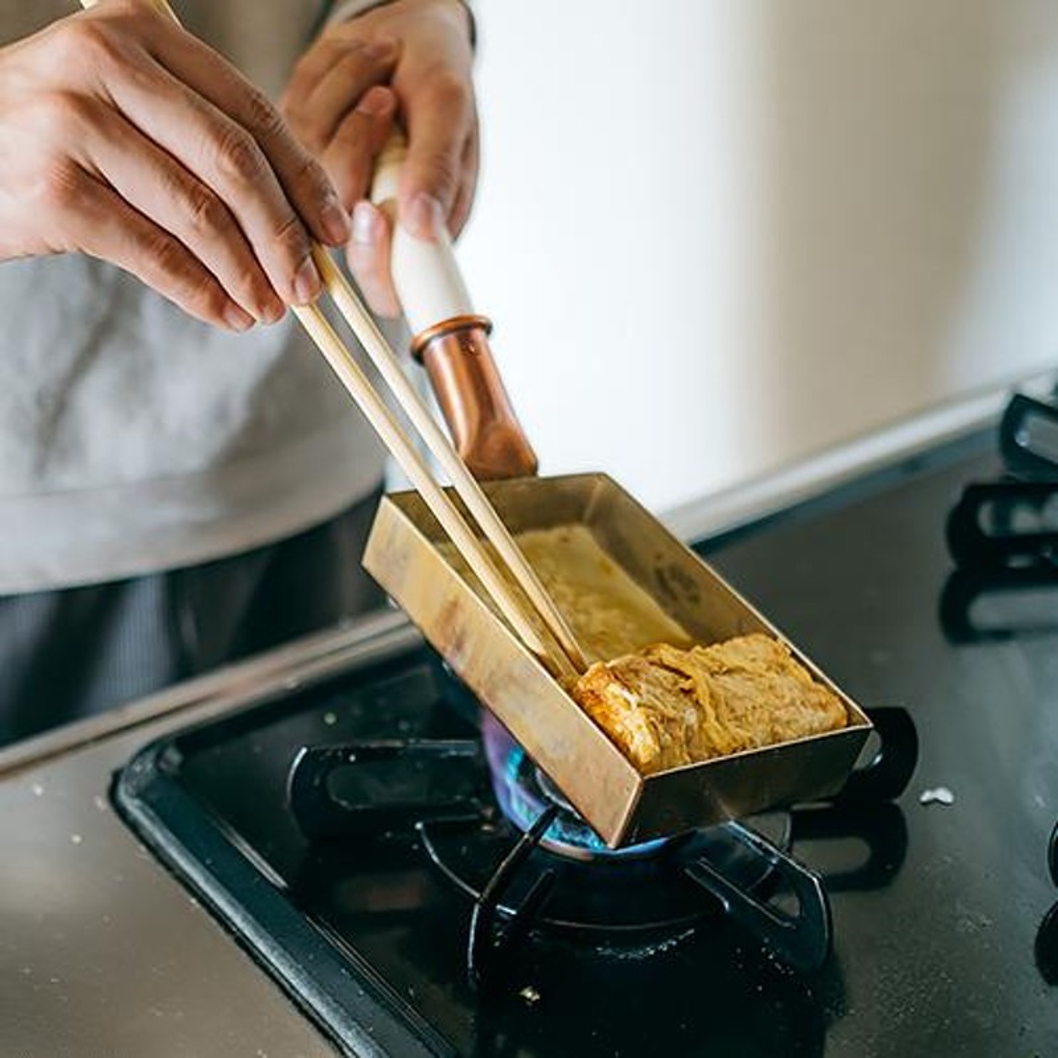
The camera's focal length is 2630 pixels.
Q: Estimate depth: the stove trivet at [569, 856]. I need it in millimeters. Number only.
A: 1048
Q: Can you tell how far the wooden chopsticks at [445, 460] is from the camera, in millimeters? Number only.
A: 1001
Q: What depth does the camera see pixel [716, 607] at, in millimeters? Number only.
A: 1046
